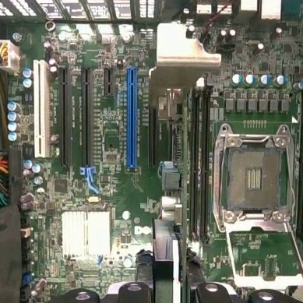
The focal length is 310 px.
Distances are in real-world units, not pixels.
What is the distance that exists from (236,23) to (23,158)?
0.232 m

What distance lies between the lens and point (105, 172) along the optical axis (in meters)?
0.288

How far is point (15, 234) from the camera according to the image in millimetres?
254

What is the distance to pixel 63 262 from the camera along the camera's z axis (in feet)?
0.945

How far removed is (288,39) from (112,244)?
0.254m

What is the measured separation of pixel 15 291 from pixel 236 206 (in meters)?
0.210

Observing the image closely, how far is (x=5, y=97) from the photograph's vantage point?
0.282 m

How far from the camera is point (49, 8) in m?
0.261

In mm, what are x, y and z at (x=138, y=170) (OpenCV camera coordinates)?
(-12, 18, 289)

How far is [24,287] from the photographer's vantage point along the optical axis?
280mm

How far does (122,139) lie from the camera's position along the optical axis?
288 millimetres

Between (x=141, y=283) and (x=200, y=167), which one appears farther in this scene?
(x=200, y=167)

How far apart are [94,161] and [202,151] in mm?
102

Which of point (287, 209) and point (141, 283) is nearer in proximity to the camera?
point (141, 283)

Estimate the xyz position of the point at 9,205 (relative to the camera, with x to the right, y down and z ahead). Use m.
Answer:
(-0.122, 0.046, 0.259)

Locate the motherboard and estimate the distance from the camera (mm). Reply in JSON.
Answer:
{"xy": [114, 134], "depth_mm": 288}

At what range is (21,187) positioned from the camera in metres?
0.279

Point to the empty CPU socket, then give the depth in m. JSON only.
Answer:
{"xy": [252, 173], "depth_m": 0.289}
